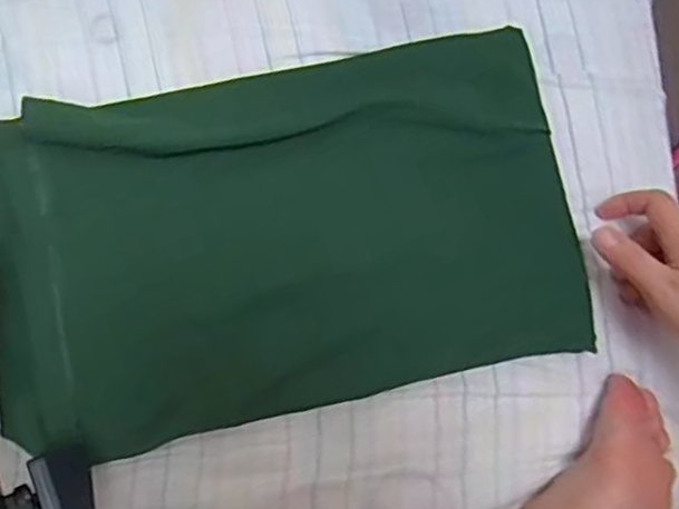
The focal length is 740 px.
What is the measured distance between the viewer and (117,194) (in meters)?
0.467

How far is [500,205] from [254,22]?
0.209m

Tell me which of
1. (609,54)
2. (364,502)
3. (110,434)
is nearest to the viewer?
(110,434)

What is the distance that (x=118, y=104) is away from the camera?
470 mm

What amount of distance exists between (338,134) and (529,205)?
0.445ft

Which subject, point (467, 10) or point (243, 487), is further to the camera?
point (467, 10)

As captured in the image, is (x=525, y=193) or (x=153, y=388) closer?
(x=153, y=388)

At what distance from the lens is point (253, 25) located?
1.661ft

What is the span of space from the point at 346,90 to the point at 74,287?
0.220 metres

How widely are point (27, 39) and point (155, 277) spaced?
0.627 ft

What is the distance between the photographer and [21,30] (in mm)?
489

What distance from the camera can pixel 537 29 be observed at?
53.3cm

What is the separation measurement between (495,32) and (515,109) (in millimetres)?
55

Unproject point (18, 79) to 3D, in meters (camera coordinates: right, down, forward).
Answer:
(-0.221, -0.120, 0.486)

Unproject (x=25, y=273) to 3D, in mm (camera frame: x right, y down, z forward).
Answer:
(-203, 12, 458)

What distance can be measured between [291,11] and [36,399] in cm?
30.8

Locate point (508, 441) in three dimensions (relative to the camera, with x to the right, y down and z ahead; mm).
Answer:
(112, 126, 514)

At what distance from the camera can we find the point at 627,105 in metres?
0.542

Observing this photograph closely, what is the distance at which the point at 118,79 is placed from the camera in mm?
496

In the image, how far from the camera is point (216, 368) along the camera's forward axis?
47.2 cm

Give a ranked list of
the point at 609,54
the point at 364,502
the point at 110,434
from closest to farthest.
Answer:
the point at 110,434, the point at 364,502, the point at 609,54

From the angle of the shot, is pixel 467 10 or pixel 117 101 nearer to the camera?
pixel 117 101

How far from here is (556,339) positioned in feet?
1.648
